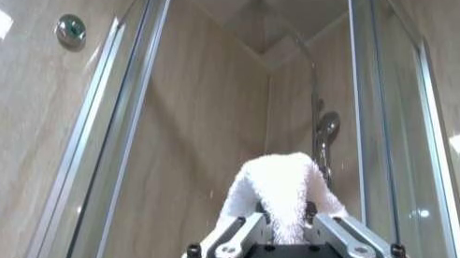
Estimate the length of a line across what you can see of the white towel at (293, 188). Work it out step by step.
True span: about 5.8 cm
Opposite edges: (274, 235), (307, 155)
Apparent span = sqrt((307 - 274)^2 + (235 - 155)^2) = 87 px
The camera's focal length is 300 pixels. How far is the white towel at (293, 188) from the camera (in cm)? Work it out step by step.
Depth = focal length * true span / apparent span = 300 * 5.8 / 87 = 20.0 cm
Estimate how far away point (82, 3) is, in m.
1.18
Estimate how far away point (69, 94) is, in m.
1.06
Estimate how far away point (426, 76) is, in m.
1.00
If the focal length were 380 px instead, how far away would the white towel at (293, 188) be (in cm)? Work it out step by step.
Depth = focal length * true span / apparent span = 380 * 5.8 / 87 = 25.3 cm
